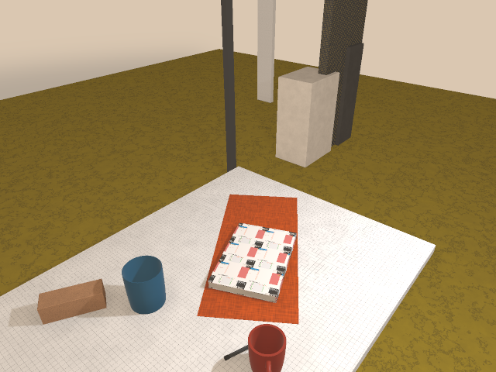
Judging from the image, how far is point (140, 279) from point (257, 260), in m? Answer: approximately 0.29 m
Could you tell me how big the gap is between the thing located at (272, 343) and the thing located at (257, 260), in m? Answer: approximately 0.12 m
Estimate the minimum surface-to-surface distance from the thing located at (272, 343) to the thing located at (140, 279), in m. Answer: approximately 0.23 m
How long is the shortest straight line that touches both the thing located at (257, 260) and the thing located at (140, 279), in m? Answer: approximately 0.10 m
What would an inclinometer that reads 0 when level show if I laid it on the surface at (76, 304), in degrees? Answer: approximately 89°
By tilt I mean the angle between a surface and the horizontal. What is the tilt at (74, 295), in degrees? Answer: approximately 1°
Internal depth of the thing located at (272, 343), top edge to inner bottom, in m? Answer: approximately 0.07 m
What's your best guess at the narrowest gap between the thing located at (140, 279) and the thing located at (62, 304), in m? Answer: approximately 0.05 m
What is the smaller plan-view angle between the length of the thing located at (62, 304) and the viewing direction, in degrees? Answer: approximately 70°
